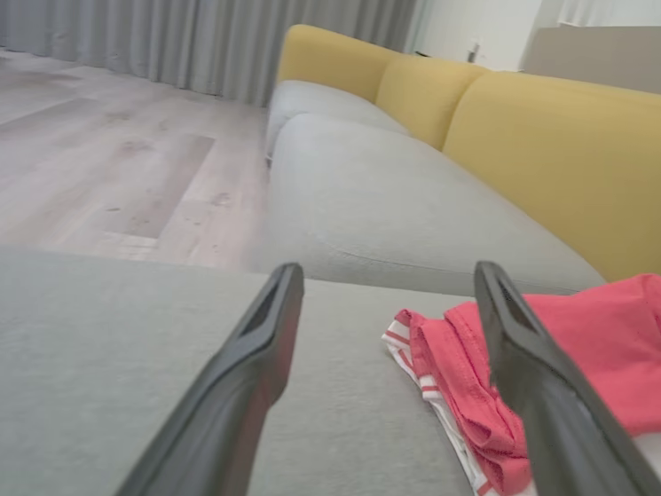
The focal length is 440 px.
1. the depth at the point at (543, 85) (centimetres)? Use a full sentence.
The distance from the camera to the point at (543, 85) is 113.4 cm.
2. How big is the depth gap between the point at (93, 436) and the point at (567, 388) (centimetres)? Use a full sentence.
From the viewpoint, the point at (93, 436) is farther than the point at (567, 388) by approximately 14.6 cm.
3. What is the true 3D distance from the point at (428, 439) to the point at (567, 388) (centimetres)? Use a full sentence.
The vector from the point at (428, 439) to the point at (567, 388) has a length of 19.7 cm.
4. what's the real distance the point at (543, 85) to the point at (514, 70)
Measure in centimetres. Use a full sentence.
Between the point at (543, 85) and the point at (514, 70), the distance is 73.0 cm.
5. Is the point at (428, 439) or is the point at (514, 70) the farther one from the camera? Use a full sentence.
Of the point at (428, 439) and the point at (514, 70), the more distant from the viewpoint is the point at (514, 70).
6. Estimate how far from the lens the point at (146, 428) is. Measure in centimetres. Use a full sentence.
Judging by eye, the point at (146, 428) is 21.9 cm from the camera.
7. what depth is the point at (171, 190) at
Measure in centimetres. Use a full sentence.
The picture puts the point at (171, 190) at a depth of 151.7 cm.
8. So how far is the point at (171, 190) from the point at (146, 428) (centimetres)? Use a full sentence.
The vector from the point at (171, 190) to the point at (146, 428) has a length of 139.8 cm.
